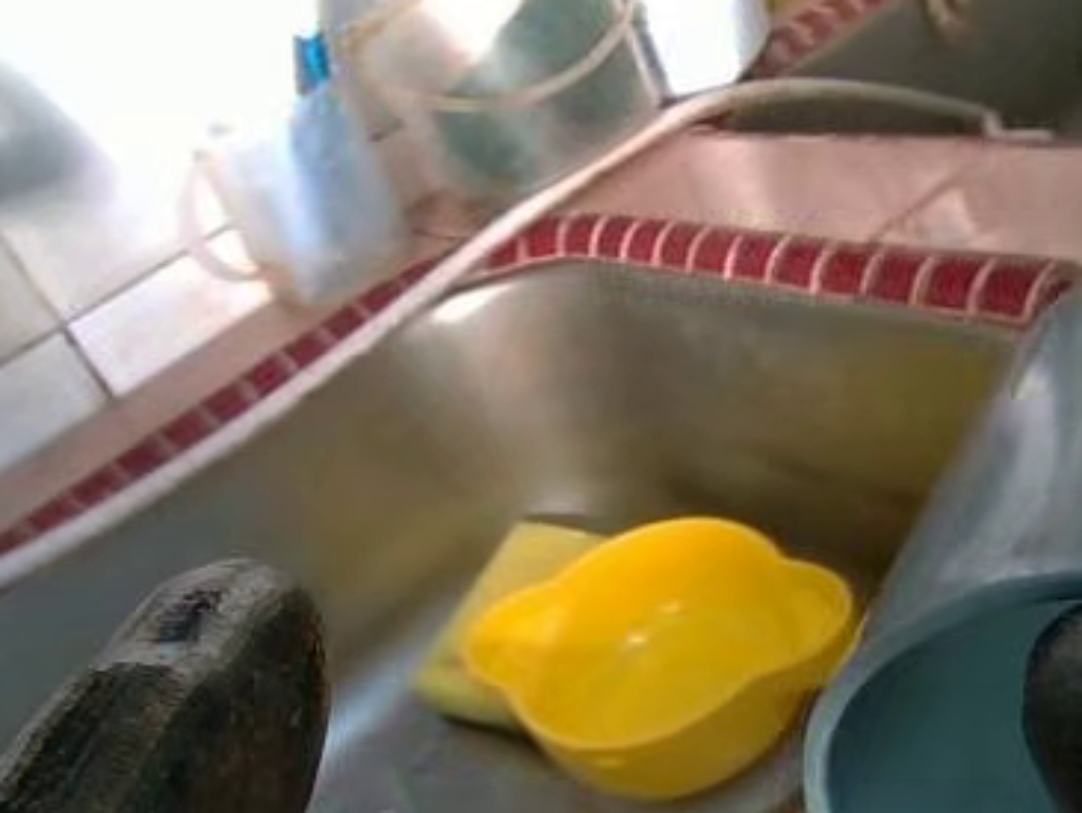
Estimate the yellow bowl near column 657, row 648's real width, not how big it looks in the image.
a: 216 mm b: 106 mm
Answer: b
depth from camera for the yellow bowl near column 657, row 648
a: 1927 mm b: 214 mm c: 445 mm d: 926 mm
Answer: c
